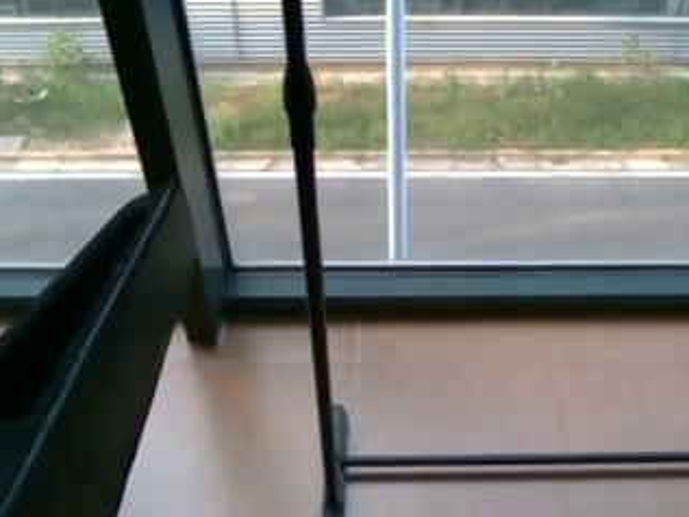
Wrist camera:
**Question:** distance camera pixel [264, 248]
Answer in feet.
**Answer:** Approx. 5.2ft.

**Question:** So how much further back is pixel [511, 320] than pixel [500, 92], then, in feet?
**Answer:** Approx. 0.9ft.

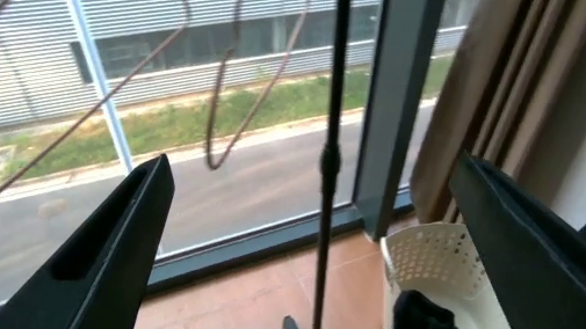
**Question:** distance camera pixel [306, 196]
Answer in feet.
**Answer:** Approx. 5.3ft.

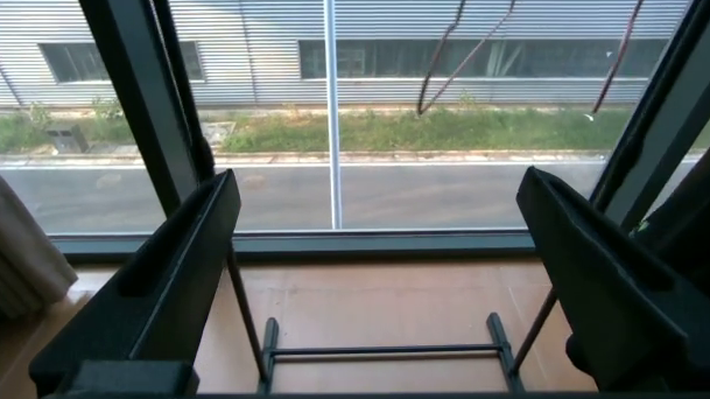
**Question:** distance camera pixel [426, 259]
Answer in feet.
**Answer:** Approx. 5.1ft.

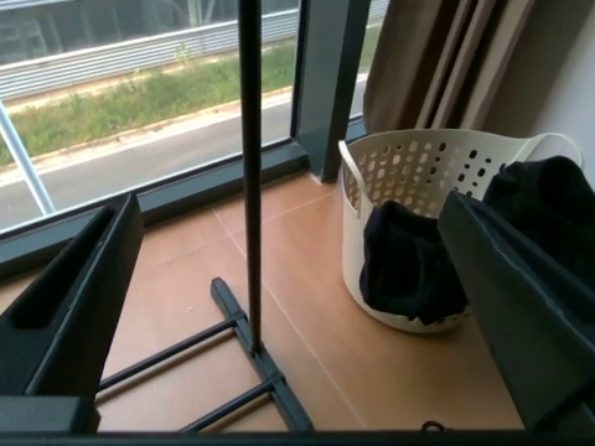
**Question:** distance camera pixel [325, 389]
Answer in feet.
**Answer:** Approx. 2.8ft.

